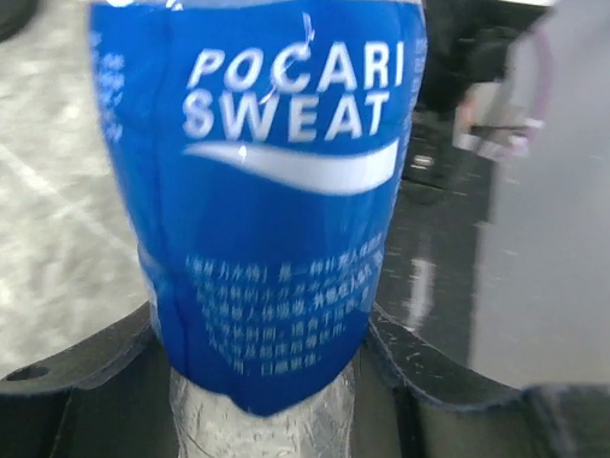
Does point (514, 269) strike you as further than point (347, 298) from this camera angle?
Yes

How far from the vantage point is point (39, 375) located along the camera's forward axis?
75 millimetres

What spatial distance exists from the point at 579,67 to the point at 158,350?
1.898 feet

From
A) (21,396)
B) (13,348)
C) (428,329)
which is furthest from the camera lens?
(428,329)

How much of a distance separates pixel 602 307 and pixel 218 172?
46.1cm

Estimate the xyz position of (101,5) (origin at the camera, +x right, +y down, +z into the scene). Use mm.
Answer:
(-28, -30, 63)

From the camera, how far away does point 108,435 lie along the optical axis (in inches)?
2.99

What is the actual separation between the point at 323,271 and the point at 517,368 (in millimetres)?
371

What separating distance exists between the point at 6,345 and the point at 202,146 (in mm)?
324

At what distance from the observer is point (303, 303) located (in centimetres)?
7.5

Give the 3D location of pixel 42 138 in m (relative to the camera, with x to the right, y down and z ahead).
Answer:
(-0.208, -0.072, 0.366)

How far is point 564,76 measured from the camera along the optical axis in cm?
51.7

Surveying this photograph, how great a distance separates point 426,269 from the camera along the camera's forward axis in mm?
397

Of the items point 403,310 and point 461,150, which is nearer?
point 403,310

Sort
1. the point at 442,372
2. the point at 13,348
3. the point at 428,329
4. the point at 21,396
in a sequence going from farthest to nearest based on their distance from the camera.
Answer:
the point at 428,329 > the point at 13,348 > the point at 442,372 > the point at 21,396

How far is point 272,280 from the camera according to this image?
0.234ft

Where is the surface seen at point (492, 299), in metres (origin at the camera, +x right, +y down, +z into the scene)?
(0.158, 0.060, 0.401)

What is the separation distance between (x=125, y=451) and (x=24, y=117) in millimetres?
368

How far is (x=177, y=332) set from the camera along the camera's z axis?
8.2 centimetres

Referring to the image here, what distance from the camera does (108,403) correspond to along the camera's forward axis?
7.6 centimetres

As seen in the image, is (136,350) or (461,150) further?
(461,150)

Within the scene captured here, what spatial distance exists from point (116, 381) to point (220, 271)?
0.029m

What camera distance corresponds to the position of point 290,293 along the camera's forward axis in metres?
0.073
